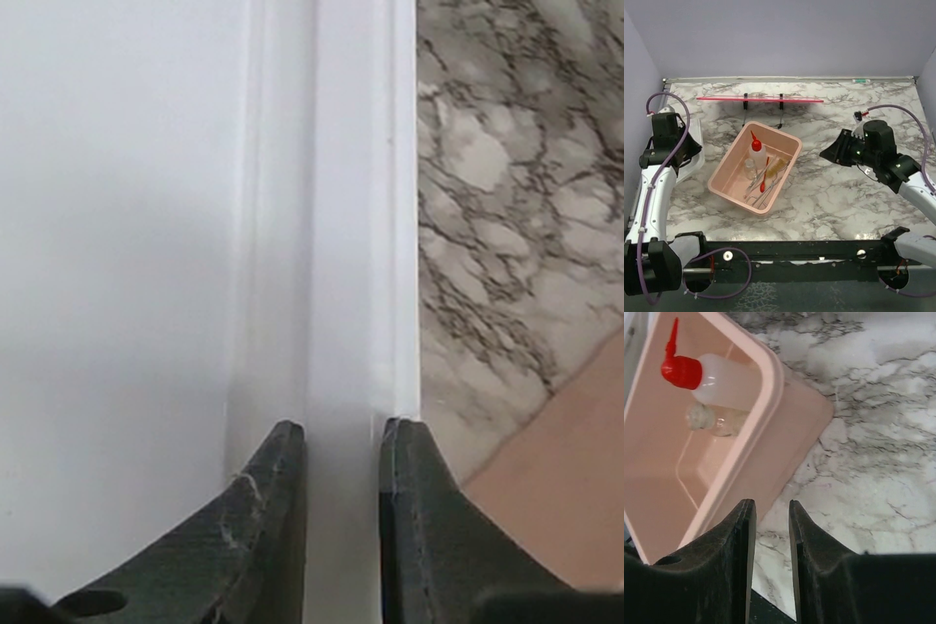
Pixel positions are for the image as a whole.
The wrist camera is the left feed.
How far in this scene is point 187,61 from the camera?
199 millimetres

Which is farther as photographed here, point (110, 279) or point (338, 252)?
point (110, 279)

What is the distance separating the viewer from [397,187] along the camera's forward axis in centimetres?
16.0

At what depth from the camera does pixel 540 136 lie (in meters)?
0.327

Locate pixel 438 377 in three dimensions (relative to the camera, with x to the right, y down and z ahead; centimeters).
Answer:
(5.0, 2.6, 32.6)

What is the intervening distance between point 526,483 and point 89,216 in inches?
7.28

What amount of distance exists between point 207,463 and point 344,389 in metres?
0.046

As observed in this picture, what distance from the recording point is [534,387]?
0.338m

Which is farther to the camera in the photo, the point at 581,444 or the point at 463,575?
the point at 581,444

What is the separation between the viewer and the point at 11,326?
190 millimetres

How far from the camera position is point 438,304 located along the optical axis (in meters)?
0.324

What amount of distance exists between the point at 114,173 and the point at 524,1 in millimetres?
198

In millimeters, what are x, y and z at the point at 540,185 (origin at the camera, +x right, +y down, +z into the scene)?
(91, -50, 330)

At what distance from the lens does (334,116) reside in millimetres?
163

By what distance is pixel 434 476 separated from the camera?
0.112 metres

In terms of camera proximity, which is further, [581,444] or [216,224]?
[581,444]

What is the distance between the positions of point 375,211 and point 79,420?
3.11 inches
